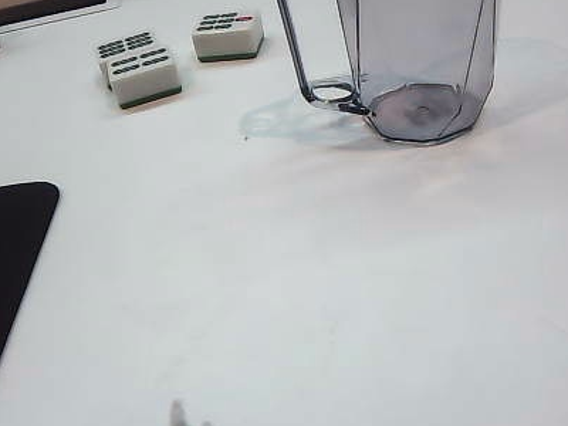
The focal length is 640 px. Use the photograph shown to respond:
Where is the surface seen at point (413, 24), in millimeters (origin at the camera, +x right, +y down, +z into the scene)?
(59, -85, 293)

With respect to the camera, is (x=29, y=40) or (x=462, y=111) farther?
(x=29, y=40)

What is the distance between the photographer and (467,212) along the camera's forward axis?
297mm

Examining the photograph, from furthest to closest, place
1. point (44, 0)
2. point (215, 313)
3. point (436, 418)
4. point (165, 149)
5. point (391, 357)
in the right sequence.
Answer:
point (44, 0) > point (165, 149) > point (215, 313) > point (391, 357) > point (436, 418)

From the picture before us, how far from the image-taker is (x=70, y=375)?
258mm

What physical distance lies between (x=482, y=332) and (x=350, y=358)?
1.96 inches

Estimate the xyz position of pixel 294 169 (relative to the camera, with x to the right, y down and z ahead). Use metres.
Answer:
(0.006, -0.023, 0.342)

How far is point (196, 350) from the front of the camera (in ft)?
0.85

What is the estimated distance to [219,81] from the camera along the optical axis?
17.02 inches

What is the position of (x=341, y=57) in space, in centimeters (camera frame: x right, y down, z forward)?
(3.8, -10.4, 43.1)

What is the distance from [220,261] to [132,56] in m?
0.20

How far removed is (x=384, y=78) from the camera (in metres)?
0.32

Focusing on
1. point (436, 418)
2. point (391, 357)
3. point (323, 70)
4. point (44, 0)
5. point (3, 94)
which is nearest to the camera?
point (436, 418)

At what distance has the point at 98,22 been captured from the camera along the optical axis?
55.3 centimetres

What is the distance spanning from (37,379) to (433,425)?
0.15 metres

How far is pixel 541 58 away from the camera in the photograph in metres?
0.39

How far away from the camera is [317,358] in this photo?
248 millimetres

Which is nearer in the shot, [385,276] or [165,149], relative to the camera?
[385,276]

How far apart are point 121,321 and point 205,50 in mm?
239

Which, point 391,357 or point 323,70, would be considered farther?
point 323,70

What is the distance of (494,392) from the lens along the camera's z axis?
227 millimetres

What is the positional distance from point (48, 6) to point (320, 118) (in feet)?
1.19

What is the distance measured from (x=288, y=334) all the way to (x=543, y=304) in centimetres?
9.7
